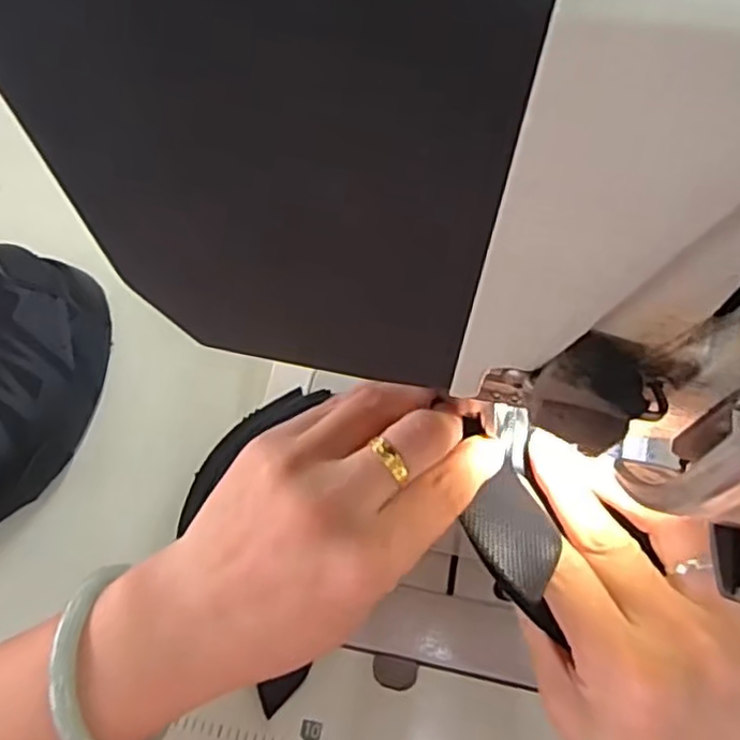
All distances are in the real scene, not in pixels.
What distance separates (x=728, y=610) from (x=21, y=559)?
392 mm

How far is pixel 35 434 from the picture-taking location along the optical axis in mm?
434

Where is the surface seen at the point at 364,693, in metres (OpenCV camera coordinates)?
(-0.004, 0.182, 0.418)

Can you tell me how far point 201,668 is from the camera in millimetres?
242

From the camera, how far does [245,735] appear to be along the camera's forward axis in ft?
1.32

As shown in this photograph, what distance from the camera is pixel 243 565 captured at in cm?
22.8

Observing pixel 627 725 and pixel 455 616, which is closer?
pixel 627 725

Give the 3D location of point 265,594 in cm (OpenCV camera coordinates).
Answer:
(-3.3, 7.0, 22.7)

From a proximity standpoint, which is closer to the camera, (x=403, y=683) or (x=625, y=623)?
(x=625, y=623)

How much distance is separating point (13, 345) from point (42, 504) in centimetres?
10.5

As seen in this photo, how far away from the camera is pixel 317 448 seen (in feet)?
0.76

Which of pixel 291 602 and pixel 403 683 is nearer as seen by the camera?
pixel 291 602

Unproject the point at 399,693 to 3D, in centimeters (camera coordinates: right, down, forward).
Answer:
(1.6, 18.3, 42.0)

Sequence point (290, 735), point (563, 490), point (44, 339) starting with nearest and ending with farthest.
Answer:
1. point (563, 490)
2. point (290, 735)
3. point (44, 339)

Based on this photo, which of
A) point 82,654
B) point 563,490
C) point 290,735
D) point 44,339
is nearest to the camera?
point 82,654

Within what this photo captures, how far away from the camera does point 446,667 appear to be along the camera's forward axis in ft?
1.39

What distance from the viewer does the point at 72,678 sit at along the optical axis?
0.24 m

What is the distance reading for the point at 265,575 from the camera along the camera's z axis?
0.23 meters

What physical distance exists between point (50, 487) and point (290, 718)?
0.21 metres

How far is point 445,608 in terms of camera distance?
432mm

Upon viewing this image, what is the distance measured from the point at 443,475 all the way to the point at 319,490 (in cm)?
4.7

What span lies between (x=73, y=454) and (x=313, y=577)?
0.32m

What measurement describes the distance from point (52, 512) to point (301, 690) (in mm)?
195
